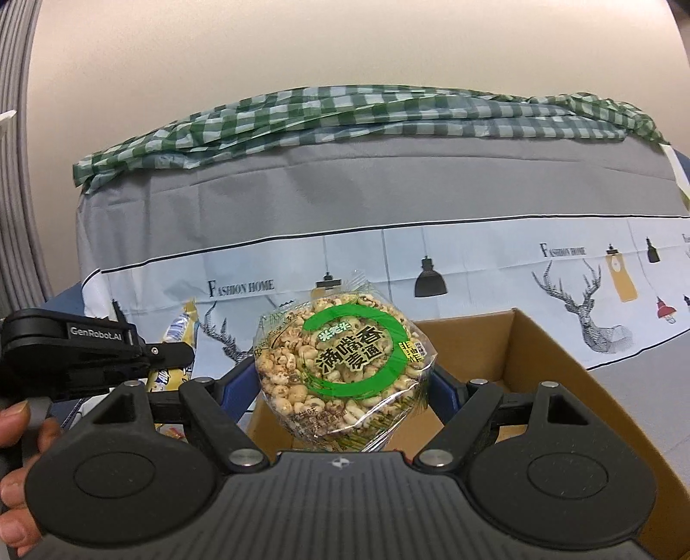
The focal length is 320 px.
**Who is nearer to the camera, the point at (250, 203) or the wrapper located at (179, 336)?**
the wrapper located at (179, 336)

**Which of the point at (265, 306) or the open cardboard box located at (530, 366) is the shorter distance from the camera?**
the open cardboard box located at (530, 366)

**Compare the point at (143, 116) with the point at (350, 220): which one is closer to the camera?**
the point at (350, 220)

**What is the distance between the camera and the green checked cloth located at (366, 116)?**
52 cm

